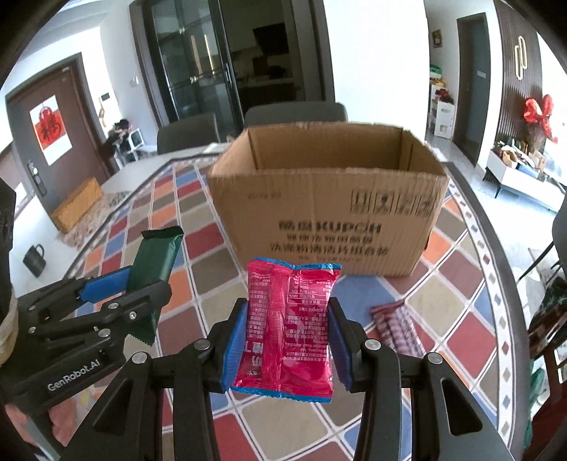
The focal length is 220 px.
Need depth of the purple striped snack bar at (x=396, y=323) from the camera. (Unit: centimetres) 21 cm or so.
Tell me the distance from the camera to the checkered tablecloth at (x=442, y=304). (Unit: centimetres) Close to 22 cm.
Judge whether the spot at pixel (x=423, y=188) lies more than 8.6 cm away from the camera. Answer yes or no. yes
Which one is farther, camera-wise: the open cardboard box at (x=329, y=220) or the pink-red snack pack at (x=291, y=326)? It would be the open cardboard box.
